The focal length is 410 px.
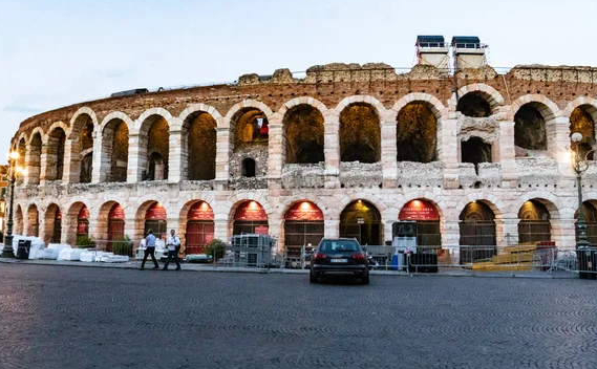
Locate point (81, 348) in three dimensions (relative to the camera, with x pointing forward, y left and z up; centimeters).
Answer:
(495, 266, -201)

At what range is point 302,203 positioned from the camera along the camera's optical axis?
915 inches

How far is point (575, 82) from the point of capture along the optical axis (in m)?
22.9

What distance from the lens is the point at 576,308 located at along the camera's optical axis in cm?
838

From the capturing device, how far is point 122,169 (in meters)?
28.6

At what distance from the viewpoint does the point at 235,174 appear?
24.1 m

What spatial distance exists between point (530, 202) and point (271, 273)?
15538 mm

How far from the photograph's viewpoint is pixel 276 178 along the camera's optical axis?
75.6 ft

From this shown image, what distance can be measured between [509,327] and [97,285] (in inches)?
393

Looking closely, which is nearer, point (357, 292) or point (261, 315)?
point (261, 315)

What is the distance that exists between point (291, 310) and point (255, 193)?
15733 millimetres

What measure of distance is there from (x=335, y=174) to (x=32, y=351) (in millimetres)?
18737

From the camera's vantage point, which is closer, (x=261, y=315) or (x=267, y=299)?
(x=261, y=315)

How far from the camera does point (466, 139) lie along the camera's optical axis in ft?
75.5

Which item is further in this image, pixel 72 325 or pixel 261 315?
pixel 261 315

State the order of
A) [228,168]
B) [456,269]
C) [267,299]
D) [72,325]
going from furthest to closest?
1. [228,168]
2. [456,269]
3. [267,299]
4. [72,325]

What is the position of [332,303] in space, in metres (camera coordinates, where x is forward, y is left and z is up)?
(8.72, -0.72, -2.55)

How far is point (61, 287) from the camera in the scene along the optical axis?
10.5 metres

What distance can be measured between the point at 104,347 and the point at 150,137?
2428cm

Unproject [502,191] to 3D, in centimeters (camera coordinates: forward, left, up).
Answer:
(2181, -1078, -36)

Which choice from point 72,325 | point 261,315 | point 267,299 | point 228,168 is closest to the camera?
point 72,325

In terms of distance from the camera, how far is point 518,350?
5201mm

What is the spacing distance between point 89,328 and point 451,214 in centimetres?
1933
